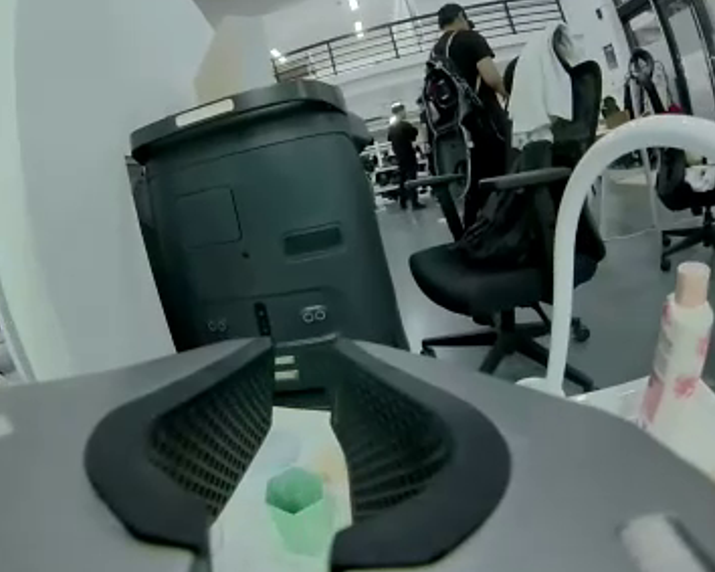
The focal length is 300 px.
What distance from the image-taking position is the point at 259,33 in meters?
1.328

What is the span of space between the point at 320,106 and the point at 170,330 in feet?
2.144

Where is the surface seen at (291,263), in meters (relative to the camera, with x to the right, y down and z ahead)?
(-0.135, -0.043, 0.626)

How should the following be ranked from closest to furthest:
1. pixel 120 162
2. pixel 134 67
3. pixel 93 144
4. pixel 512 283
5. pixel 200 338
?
pixel 93 144
pixel 120 162
pixel 200 338
pixel 512 283
pixel 134 67

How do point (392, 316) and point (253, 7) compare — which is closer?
point (392, 316)

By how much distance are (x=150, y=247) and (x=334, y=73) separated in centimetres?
565.1

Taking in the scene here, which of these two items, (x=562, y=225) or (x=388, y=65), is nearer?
(x=562, y=225)

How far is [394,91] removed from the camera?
4.869 meters

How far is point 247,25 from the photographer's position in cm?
126.6

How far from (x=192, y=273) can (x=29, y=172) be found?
0.399 metres

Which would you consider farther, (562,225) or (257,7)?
(257,7)

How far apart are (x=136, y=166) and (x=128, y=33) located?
1785 mm

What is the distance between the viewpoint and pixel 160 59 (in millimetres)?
1560

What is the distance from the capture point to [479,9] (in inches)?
161.80

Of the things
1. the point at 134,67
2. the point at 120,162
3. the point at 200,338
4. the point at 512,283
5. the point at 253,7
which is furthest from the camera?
the point at 253,7

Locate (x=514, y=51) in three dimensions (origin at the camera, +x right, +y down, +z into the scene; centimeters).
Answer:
(306.6, -395.5, 428.8)

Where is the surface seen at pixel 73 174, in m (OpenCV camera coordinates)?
(-0.500, -0.167, 0.374)

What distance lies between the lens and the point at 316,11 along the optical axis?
4.328 metres

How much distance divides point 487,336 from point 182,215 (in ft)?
3.541

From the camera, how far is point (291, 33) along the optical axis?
4.569m

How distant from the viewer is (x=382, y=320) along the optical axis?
719 mm

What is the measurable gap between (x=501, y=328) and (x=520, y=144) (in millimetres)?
661

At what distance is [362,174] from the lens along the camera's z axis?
0.647 meters
